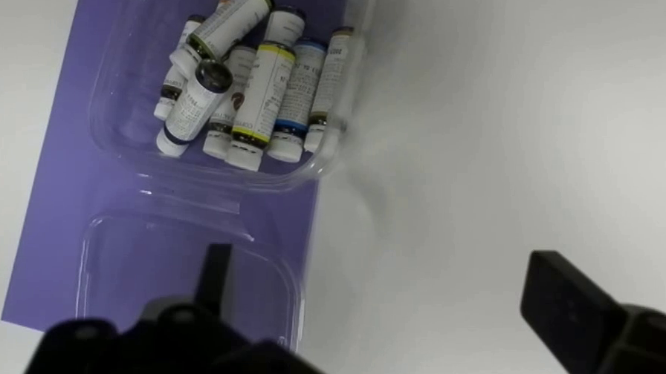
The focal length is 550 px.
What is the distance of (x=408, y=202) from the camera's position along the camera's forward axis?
32.9 cm

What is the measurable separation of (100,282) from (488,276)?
27.5 centimetres

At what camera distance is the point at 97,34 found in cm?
46.3

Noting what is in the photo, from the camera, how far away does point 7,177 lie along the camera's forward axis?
0.461 meters

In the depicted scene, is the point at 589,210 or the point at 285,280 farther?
the point at 285,280

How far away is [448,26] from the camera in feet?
1.141

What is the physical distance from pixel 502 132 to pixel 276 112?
0.132 meters

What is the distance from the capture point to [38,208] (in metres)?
0.438

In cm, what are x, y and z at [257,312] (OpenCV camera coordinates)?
(-4.8, 8.1, 34.4)

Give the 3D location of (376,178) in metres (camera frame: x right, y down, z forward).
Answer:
(0.026, -0.005, 0.339)

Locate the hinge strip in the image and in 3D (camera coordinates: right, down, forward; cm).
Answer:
(189, 200), at (-10.3, 1.0, 38.3)

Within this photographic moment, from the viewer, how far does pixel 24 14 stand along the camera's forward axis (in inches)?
20.04

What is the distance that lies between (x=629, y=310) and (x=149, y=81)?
14.36 inches

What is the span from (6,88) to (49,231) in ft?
0.536

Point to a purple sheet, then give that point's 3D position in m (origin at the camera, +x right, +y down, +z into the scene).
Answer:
(53, 240), at (-0.226, 0.043, 0.423)

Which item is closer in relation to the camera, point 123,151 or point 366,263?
point 366,263

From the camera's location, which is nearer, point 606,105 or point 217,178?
point 606,105

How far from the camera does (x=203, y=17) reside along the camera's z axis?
15.62 inches

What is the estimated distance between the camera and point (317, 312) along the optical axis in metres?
0.332
